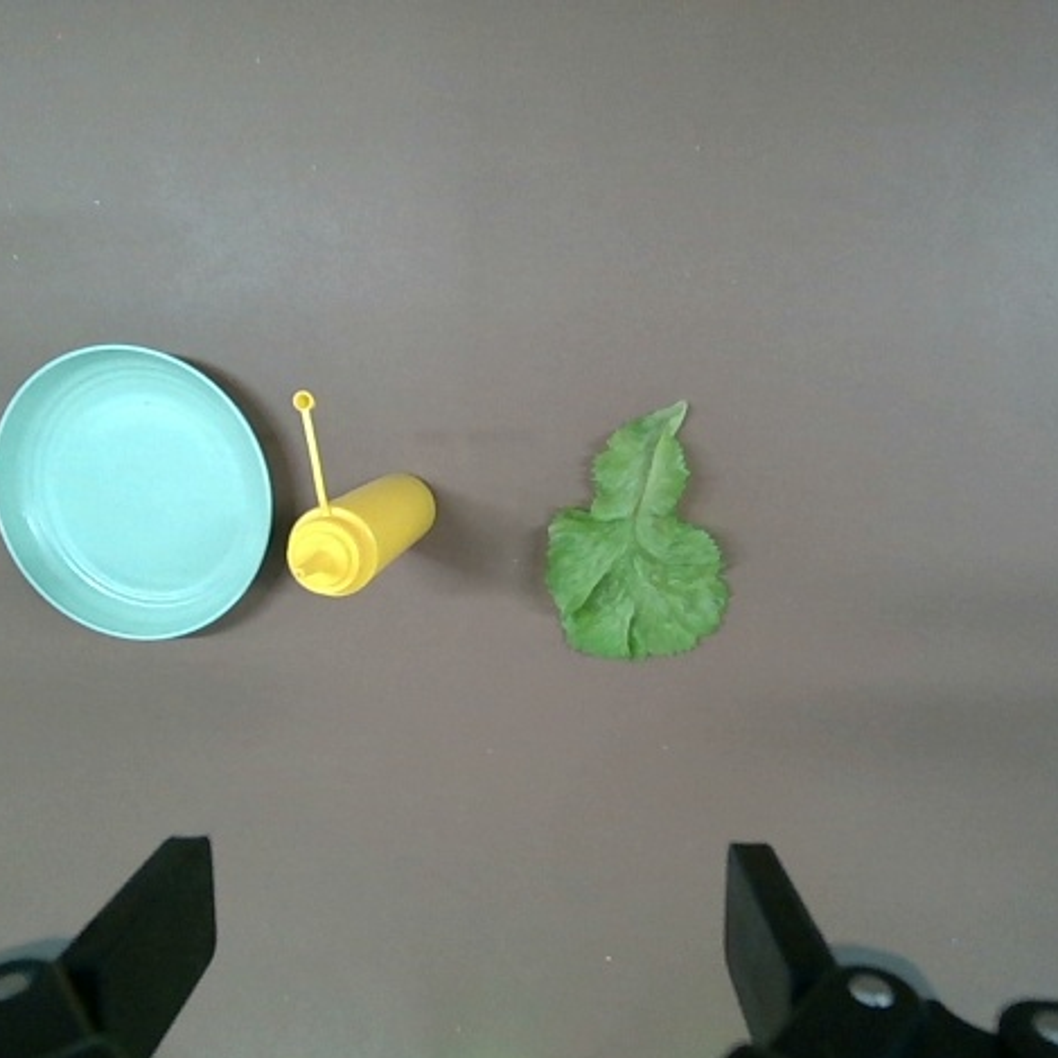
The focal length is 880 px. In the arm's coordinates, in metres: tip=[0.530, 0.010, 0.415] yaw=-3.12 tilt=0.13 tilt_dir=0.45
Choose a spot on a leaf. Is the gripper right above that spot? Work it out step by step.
Leaf: pixel (632, 574)
Spot straight below the gripper: (589, 530)
Offset right in the image ≈ 0.027 m
Offset up in the image ≈ -0.030 m
Image right, in the arm's axes = (cos(yaw), sin(yaw)) = (cos(-3.12), sin(-3.12)) = (-1.000, -0.022)
Image up, in the arm's axes = (-sin(yaw), cos(yaw)) = (0.022, -1.000)
Move = offset right · image right + offset up · image up = 0.027 · (-1.000, -0.022) + (-0.030) · (0.022, -1.000) = (-0.028, 0.029) m
Target = tip + move = (0.530, 0.010) + (-0.028, 0.029) = (0.502, 0.039) m
Length of the move = √((-0.028)² + 0.029²) = 0.040 m
Lined up (within 0.02 m)? 0.040 ≥ 0.02, so no
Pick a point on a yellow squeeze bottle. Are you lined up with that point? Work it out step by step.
Yellow squeeze bottle: pixel (357, 531)
Spot straight below the gripper: (589, 530)
Offset right in the image ≈ -0.112 m
Offset up in the image ≈ 0.018 m
Image right, in the arm's axes = (cos(yaw), sin(yaw)) = (cos(-3.12), sin(-3.12)) = (-1.000, -0.022)
Image up, in the arm's axes = (-sin(yaw), cos(yaw)) = (0.022, -1.000)
Move = offset right · image right + offset up · image up = -0.112 · (-1.000, -0.022) + 0.018 · (0.022, -1.000) = (0.112, -0.016) m
Target = tip + move = (0.530, 0.010) + (0.112, -0.016) = (0.642, -0.006) m
Length of the move = √(0.112² + (-0.016)²) = 0.113 m
Lined up (within 0.02 m)? 0.113 ≥ 0.02, so no
